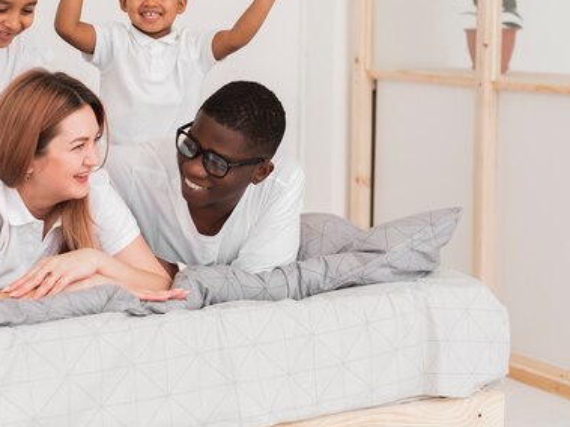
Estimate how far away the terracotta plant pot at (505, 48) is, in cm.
351.4
